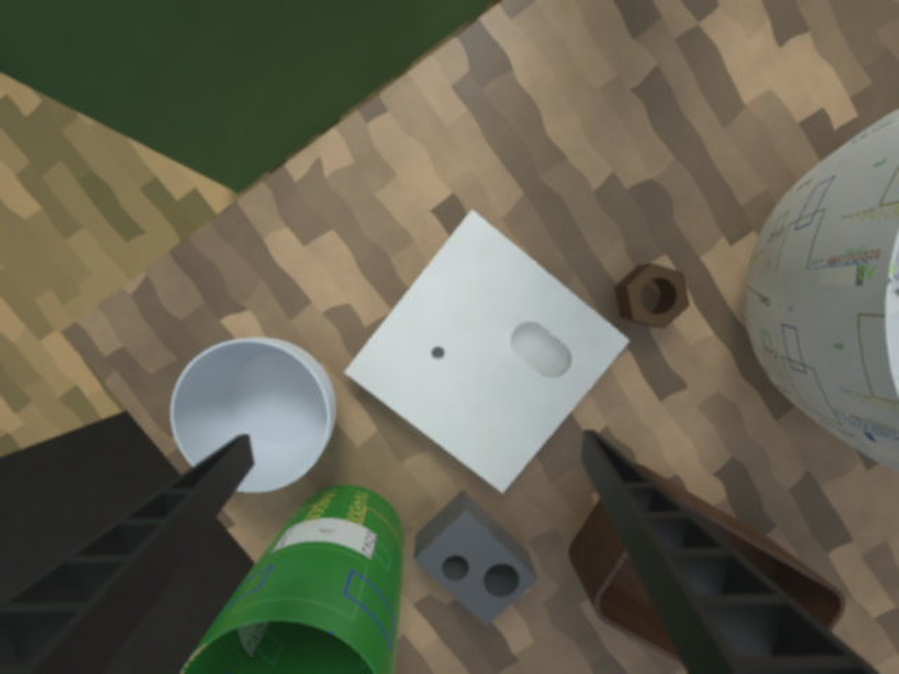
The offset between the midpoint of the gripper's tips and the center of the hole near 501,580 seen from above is 0.158 metres.
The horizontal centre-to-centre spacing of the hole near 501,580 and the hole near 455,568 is 0.033 metres.
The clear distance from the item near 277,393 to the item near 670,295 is 0.201 metres.
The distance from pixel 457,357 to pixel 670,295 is 0.150 metres.
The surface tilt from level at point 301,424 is 0°.
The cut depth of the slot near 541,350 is 0.008 metres.
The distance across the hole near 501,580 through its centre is 0.024 metres.
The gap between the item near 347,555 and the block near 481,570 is 0.007 metres.
